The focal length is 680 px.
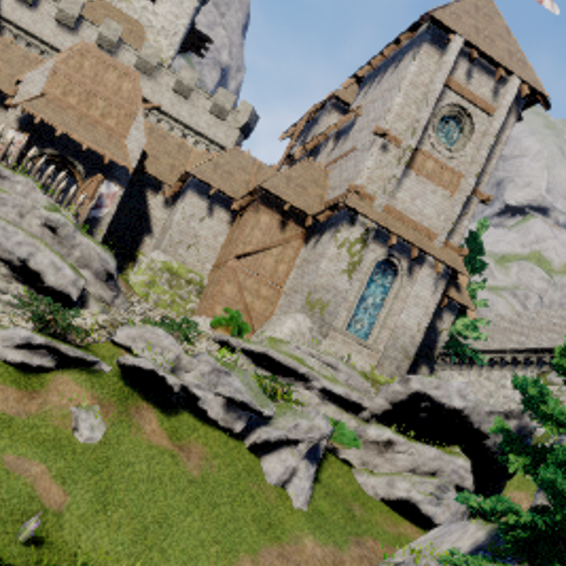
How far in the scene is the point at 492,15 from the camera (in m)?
38.3

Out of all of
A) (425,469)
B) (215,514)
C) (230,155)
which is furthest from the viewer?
(230,155)

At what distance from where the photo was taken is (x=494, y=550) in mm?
17795

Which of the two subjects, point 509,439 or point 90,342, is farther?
point 90,342

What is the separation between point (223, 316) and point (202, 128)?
81.4 feet

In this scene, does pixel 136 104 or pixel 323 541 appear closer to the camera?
pixel 323 541

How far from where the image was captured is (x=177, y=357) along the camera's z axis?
66.9ft

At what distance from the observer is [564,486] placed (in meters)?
11.4

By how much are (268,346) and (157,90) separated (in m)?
28.4

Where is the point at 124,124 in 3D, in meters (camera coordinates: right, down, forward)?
(-8.04, -7.55, 35.00)

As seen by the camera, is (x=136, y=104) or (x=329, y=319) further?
(x=136, y=104)

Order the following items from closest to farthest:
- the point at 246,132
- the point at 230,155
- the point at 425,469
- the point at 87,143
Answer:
the point at 425,469, the point at 87,143, the point at 230,155, the point at 246,132

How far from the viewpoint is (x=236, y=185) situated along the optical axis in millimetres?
36870

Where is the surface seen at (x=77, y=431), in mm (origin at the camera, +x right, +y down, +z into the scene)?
(-5524, 3935, 17260)

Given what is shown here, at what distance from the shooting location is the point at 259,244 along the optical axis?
33.8 metres

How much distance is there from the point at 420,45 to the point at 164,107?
860 inches

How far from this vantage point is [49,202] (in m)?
25.8

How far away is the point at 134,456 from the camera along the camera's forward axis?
17.9 metres

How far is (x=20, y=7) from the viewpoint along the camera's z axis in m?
48.0

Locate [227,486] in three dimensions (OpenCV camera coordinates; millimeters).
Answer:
(-1618, 5997, 19327)

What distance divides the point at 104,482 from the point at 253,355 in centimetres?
1317

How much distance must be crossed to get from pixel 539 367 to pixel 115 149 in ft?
87.2

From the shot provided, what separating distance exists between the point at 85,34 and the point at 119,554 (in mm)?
42634
